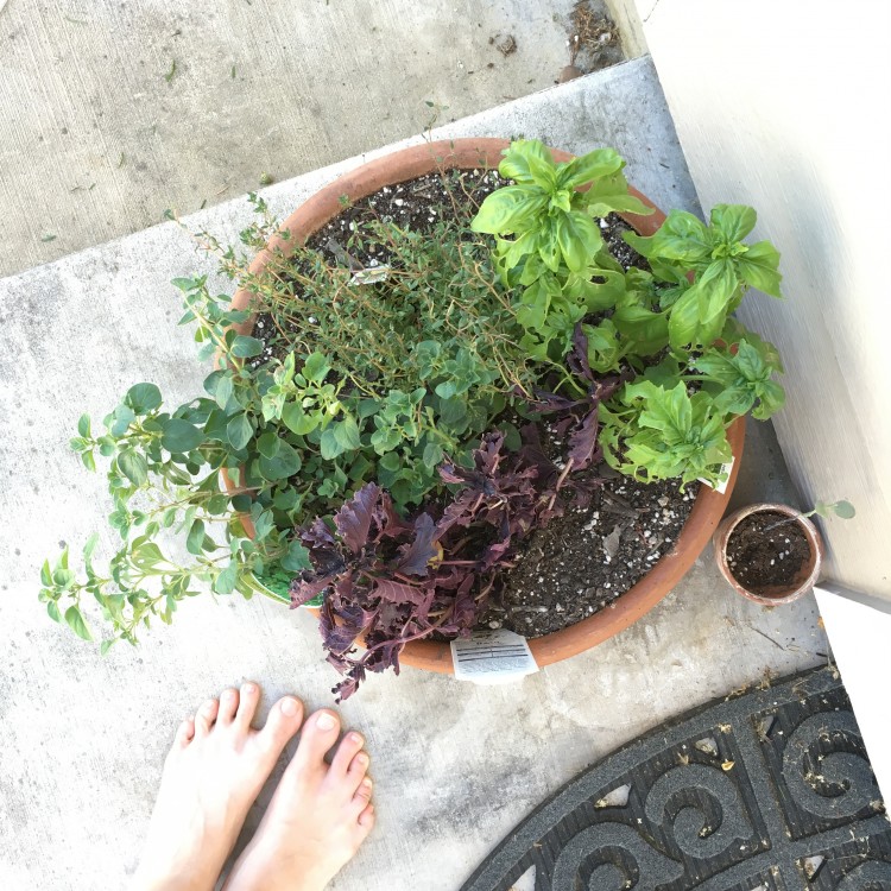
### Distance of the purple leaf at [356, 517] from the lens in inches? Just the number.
32.8

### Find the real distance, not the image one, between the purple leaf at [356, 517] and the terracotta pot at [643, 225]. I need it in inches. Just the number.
13.8

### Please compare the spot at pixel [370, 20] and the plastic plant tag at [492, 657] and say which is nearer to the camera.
plastic plant tag at [492, 657]

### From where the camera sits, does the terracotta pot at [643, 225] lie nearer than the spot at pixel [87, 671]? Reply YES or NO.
YES

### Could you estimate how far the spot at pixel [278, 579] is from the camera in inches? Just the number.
36.9

